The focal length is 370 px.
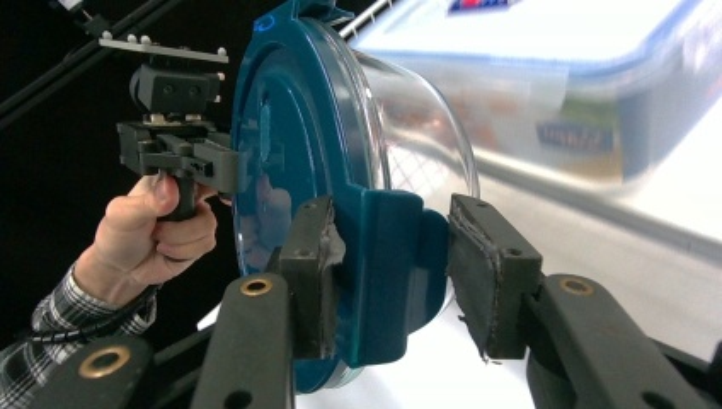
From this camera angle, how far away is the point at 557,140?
0.520ft

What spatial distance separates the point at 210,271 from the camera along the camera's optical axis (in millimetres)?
1312

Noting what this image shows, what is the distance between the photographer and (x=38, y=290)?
1.021m

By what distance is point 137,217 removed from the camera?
26.4cm

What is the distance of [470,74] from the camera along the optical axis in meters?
0.165

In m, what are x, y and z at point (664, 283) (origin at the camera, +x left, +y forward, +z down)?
(-0.243, 0.293, 0.064)

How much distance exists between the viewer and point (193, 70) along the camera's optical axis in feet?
0.898

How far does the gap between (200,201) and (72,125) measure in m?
0.881

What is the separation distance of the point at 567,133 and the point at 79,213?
121.8cm

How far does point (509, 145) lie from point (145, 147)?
21.7cm

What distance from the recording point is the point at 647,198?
15.1cm

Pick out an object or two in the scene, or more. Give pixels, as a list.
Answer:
- dark blue lid (281, 171)

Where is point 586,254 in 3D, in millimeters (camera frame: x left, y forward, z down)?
(-209, 340, 47)

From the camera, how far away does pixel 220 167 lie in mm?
208

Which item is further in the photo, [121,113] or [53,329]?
[121,113]

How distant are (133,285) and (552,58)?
349mm

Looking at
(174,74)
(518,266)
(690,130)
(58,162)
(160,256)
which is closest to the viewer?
(518,266)

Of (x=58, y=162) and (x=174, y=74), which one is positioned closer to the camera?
(x=174, y=74)
